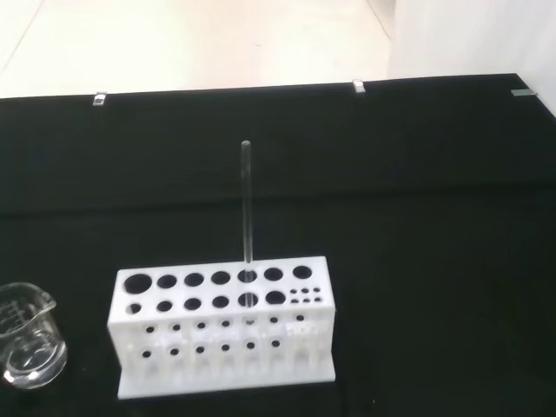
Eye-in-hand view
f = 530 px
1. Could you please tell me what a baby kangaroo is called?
A baby kangaroo is called a joey.
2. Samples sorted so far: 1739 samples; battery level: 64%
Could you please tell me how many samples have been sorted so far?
So far, 1739 samples have been sorted.
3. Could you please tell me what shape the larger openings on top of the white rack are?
They are round.
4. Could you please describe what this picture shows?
The picture shows a white rack with rows of holes and a thin clear rod standing upright in front of or in it, next to a clear glass beaker on a black surface.
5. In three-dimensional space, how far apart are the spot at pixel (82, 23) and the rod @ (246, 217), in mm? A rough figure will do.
2913
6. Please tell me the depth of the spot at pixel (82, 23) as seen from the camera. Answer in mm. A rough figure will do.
3022
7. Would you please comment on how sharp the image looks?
The image looks a little soft and lacks fine detail.
